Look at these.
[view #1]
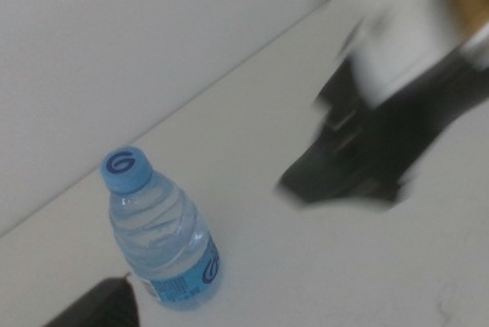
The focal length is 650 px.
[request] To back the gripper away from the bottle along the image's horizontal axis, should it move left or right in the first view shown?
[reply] right
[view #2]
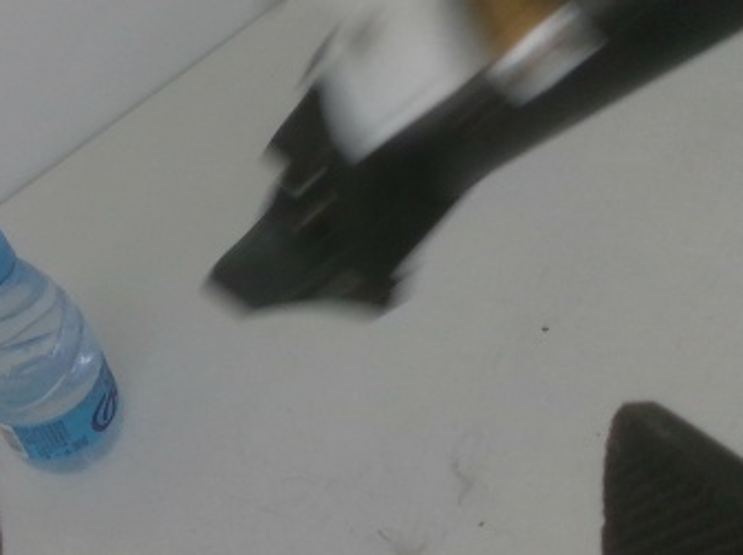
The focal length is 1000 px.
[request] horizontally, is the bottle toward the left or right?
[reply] left
